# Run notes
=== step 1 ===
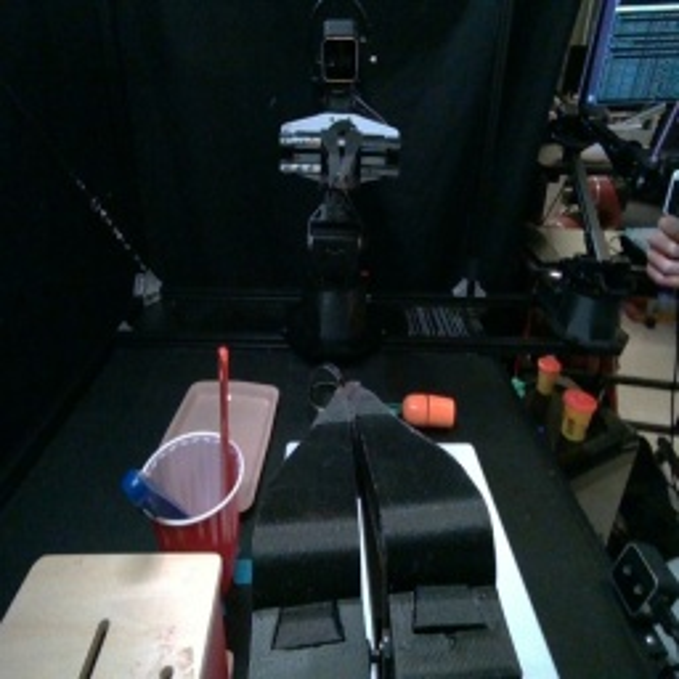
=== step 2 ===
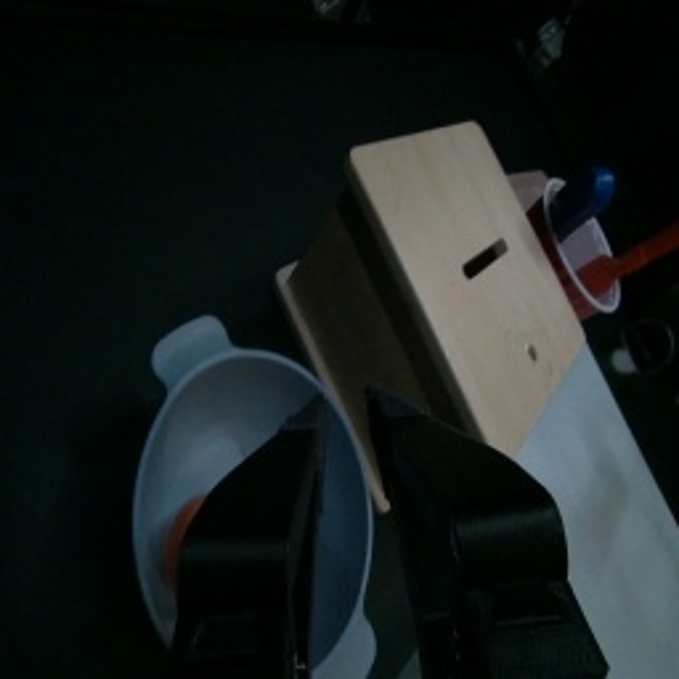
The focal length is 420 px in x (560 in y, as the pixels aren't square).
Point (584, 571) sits 14.9 inches from the camera.
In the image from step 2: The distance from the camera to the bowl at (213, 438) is 9.1 inches.
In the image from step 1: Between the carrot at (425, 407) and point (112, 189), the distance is 26.1 inches.
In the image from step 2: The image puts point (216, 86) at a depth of 13.0 inches.
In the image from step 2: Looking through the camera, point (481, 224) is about 10.3 inches away.
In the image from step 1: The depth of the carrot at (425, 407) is 23.6 inches.
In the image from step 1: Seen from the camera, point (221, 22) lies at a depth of 30.9 inches.
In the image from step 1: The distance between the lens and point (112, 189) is 31.3 inches.
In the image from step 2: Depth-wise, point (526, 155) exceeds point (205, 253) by 11.9 inches.
